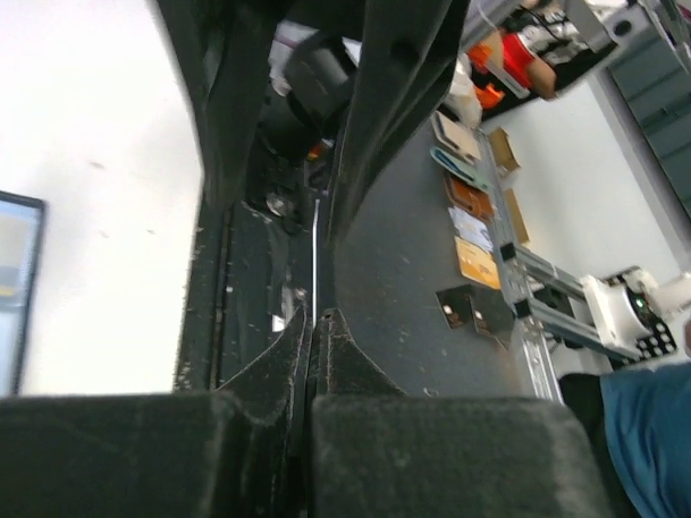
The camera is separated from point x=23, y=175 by 313 mm.
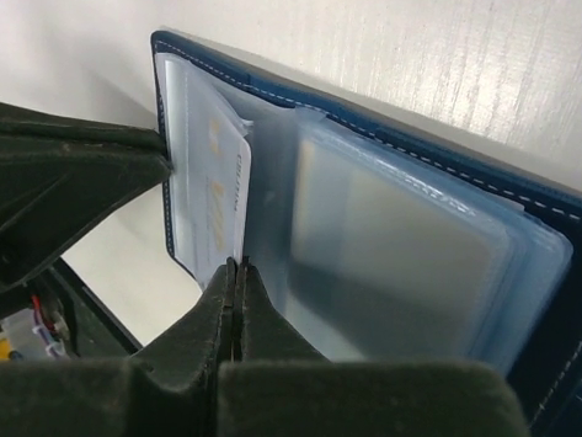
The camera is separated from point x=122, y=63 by 198 mm.
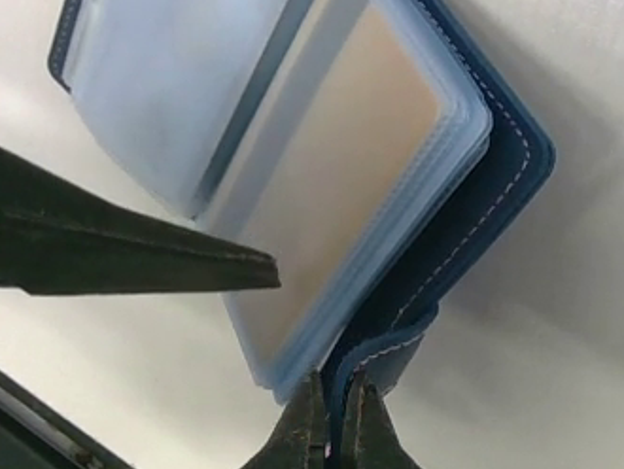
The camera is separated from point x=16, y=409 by 340 mm.
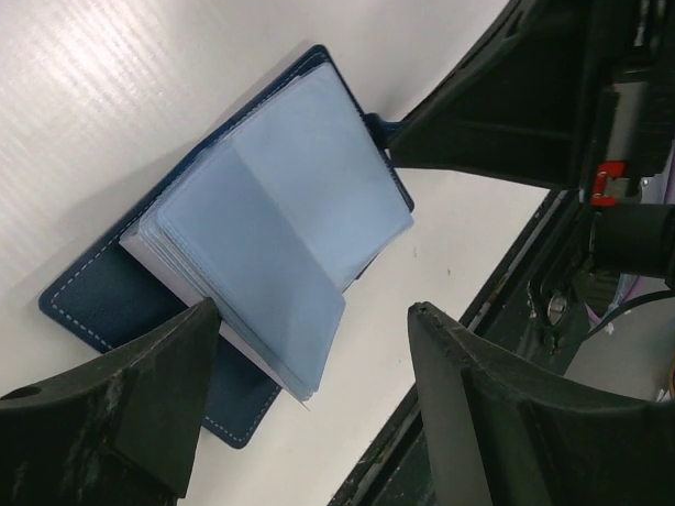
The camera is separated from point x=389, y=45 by 232 mm.
